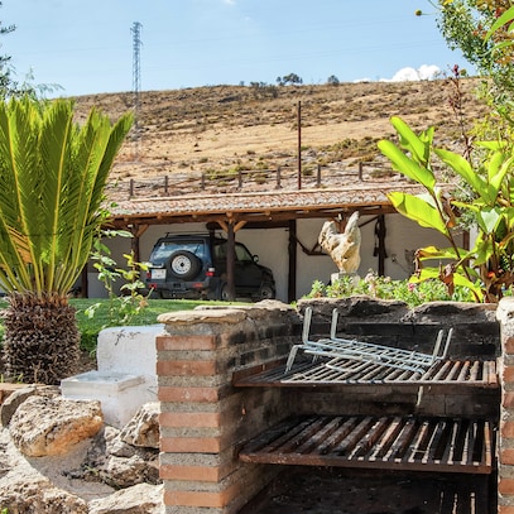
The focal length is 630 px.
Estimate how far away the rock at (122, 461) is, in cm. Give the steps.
Edges: (83, 465), (158, 464)
True span ~ 32.3 cm
Span in pixels = sqrt((158 - 83)**2 + (465 - 464)**2) = 75 px
Depth = focal length * true span / span in pixels = 630 * 32.3 / 75 = 271.3 cm
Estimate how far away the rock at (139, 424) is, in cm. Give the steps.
Edges: (150, 402), (150, 449)
True span ~ 19.8 cm
Span in pixels = 449 - 402 = 47 px
Depth = focal length * true span / span in pixels = 630 * 19.8 / 47 = 265.4 cm
